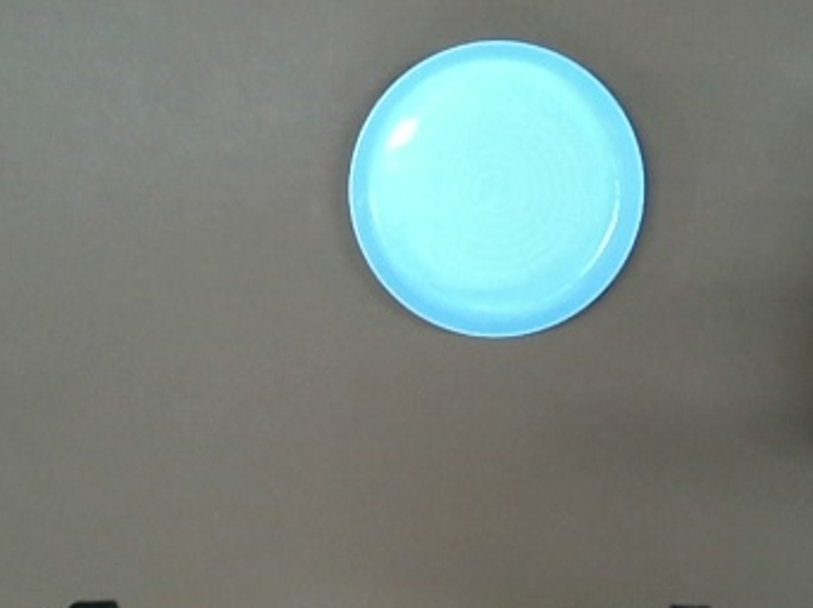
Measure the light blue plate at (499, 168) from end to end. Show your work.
Real span ≈ 18.5 cm
Endpoints: (495, 41), (495, 334)
Span in pixels = 334 − 41 = 293 px
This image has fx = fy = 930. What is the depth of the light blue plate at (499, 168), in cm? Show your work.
Depth = focal length × real span ÷ span in pixels = 930 × 18.5 ÷ 293 = 58.7 cm
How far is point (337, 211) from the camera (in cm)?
60.8
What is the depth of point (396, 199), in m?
0.596
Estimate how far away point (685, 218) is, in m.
0.601
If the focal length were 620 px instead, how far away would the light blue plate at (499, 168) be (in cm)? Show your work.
Depth = focal length × real span ÷ span in pixels = 620 × 18.5 ÷ 293 = 39.1 cm
